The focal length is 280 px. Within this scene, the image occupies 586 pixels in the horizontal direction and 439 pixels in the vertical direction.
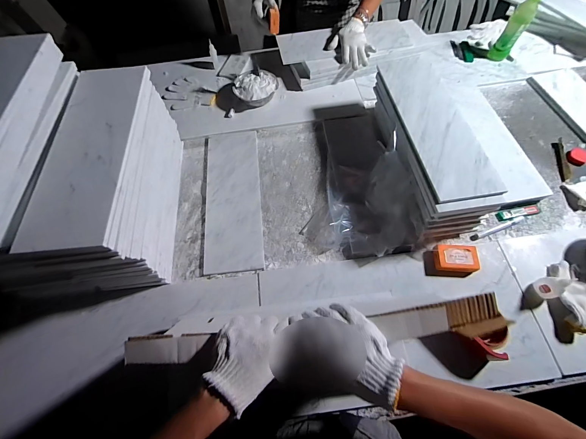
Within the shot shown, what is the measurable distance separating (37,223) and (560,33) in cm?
168.7

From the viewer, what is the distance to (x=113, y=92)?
624 millimetres

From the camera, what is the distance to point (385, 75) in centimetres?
77.6

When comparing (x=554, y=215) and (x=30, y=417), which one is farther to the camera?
(x=554, y=215)

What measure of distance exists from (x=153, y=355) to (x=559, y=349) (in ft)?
2.632

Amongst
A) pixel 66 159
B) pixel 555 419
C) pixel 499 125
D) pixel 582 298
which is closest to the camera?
pixel 555 419

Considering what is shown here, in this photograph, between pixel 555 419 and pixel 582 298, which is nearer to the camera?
pixel 555 419

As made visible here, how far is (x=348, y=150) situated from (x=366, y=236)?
316mm

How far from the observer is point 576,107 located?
892 mm

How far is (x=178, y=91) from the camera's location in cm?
100.2

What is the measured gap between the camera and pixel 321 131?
911 mm

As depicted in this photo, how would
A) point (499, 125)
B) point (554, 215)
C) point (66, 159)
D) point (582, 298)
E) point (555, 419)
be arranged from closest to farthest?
point (555, 419) < point (66, 159) < point (582, 298) < point (554, 215) < point (499, 125)

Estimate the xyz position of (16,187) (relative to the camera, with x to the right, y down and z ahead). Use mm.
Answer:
(-521, -60, 530)

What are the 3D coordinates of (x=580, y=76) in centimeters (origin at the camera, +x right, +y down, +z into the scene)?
(97.7, -48.7, 95.7)

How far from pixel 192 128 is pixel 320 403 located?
85.9 cm

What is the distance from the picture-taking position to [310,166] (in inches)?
33.52

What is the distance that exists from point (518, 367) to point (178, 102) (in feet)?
3.896

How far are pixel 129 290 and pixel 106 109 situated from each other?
0.427 metres

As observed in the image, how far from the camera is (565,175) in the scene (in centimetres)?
79.6

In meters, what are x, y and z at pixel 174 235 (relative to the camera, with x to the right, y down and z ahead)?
(-0.321, 0.042, 0.761)

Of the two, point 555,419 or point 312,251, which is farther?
point 312,251

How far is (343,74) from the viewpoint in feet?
3.203

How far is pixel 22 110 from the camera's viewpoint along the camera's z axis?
0.564 m
